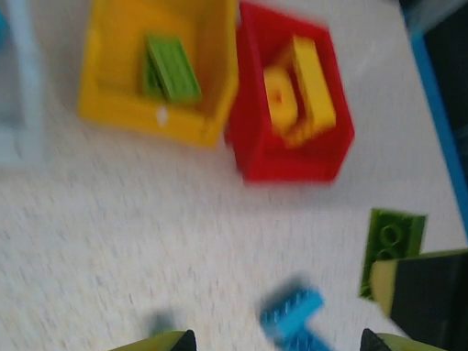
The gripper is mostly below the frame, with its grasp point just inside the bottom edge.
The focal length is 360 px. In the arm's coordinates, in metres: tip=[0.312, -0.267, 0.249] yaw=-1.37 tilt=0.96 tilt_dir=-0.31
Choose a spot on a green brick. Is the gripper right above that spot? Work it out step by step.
Green brick: at (170, 67)
Going straight down, the gripper lands at: (108, 340)
Error right in the picture ~ 0.013 m
Error up in the picture ~ 0.244 m
Picture right, in the arm's axes = (cos(yaw), sin(yaw)) = (cos(-1.37), sin(-1.37)) = (0.199, -0.980)
Picture up, in the arm's axes = (-sin(yaw), cos(yaw)) = (0.980, 0.199)
Move = error right * picture right + error up * picture up = 0.013 * (0.199, -0.980) + 0.244 * (0.980, 0.199) = (0.242, 0.036) m
New position = tip + move = (0.312, -0.267) + (0.242, 0.036) = (0.554, -0.231) m
Length of the move = sqrt(0.242**2 + 0.036**2) = 0.245 m
Lined up (within 0.02 m)? 0.245 >= 0.02, so no
